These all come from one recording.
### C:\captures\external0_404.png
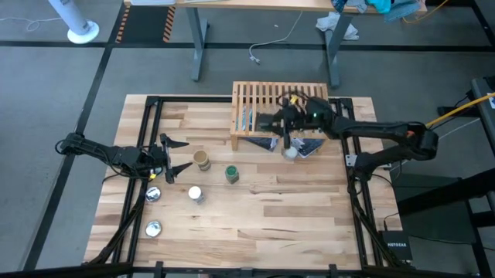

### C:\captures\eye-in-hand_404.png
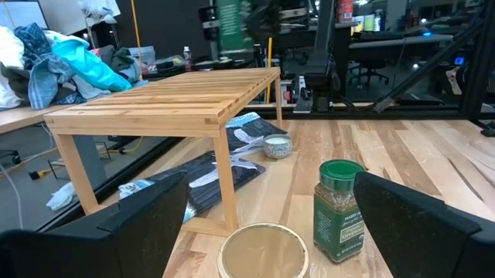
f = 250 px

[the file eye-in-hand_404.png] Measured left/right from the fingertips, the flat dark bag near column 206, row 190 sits 0.083 metres to the left.
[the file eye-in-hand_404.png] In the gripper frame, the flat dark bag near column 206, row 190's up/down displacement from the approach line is 0.161 metres down.
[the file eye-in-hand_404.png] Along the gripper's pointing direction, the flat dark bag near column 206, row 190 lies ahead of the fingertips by 0.262 metres.
